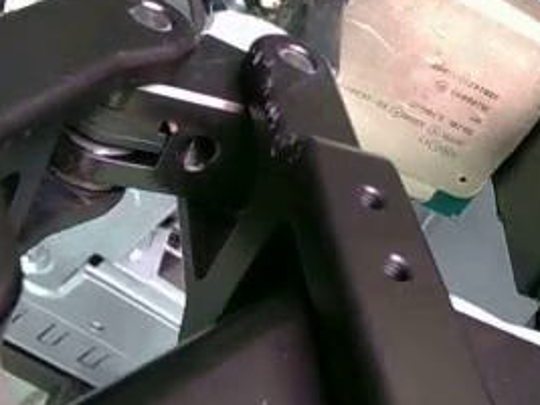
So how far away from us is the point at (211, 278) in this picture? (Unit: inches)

4.2

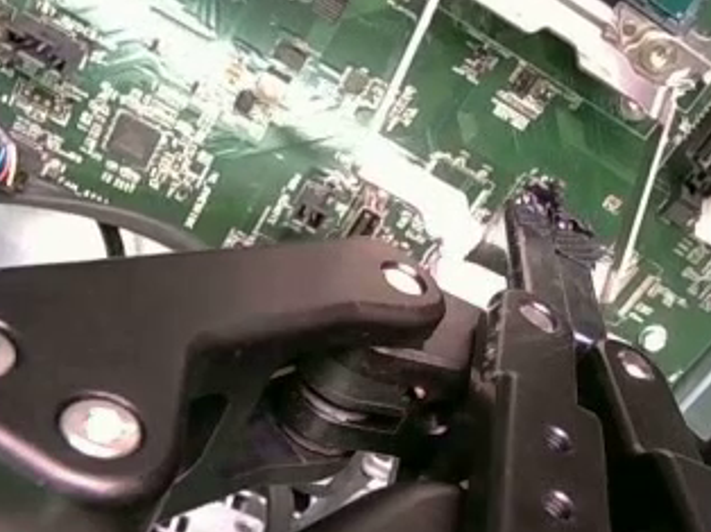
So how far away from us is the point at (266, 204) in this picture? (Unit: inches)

9.3

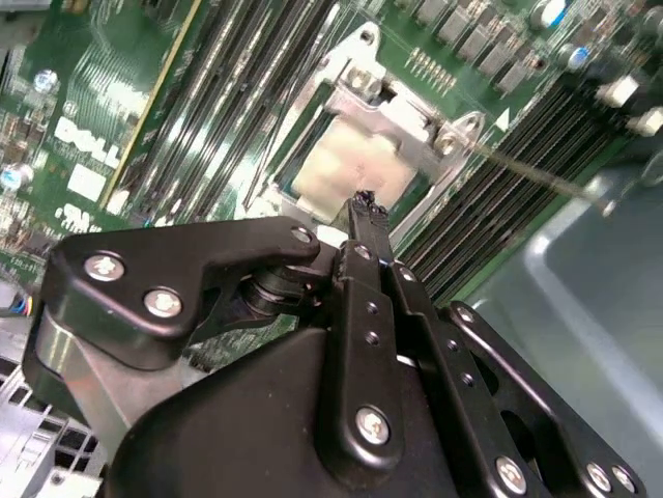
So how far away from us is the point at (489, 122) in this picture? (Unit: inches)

6.7

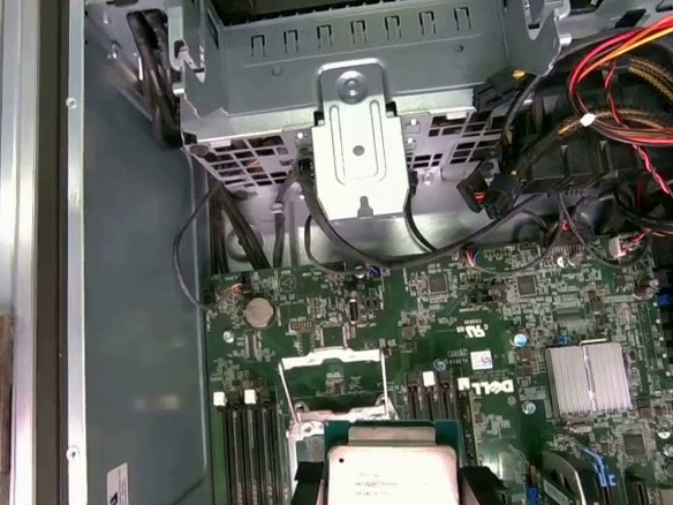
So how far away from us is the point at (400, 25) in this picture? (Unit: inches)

10.0

